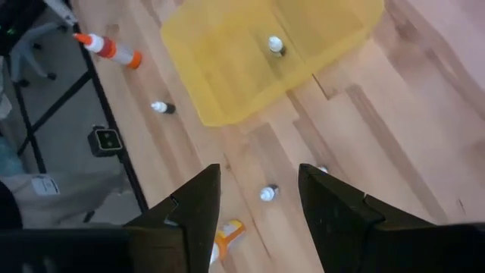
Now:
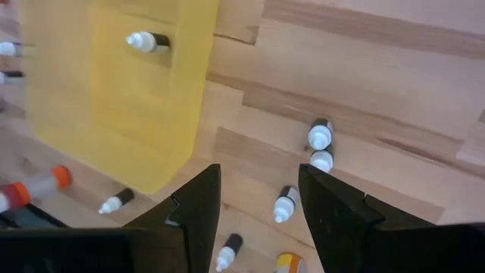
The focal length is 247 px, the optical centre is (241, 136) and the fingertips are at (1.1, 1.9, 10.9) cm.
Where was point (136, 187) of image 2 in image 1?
[200, 114]
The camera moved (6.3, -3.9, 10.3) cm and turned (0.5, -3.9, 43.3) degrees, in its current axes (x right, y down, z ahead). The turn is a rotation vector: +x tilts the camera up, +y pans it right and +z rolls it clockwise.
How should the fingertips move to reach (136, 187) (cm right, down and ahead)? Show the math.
In image 1: (200, 114)
Lens distortion: small
Without the rotation = (200, 114) rotated by (-0.5, 3.9, -43.3) degrees = (212, 144)
Shift in x = 212 − 136 = 76 px
Pixels from centre = 212 − 241 = -29 px
Depth = (focal length × move right − pixels from centre × move ahead) ÷ shift = (247 × 6.3 − (-29) × 10.3) ÷ 76 = (1556.1 − (-298.7)) ÷ 76 = 1854.8 ÷ 76 = 24.4 cm
Right of the camera = (x − centre x) × depth ÷ focal length = (136 − 241) × 24.4 ÷ 247 = -10.4 cm
Down from the camera = (y − centre y) × depth ÷ focal length = (187 − 136) × 24.4 ÷ 247 = 5.0 cm
Offset = (right, down, depth) − fingertips = (-10.4, 5.0, 24.4) − (1.1, 1.9, 10.9) = (-11.5, 3.1, 13.5) cm
Would the fingertips close on that exact spot? no
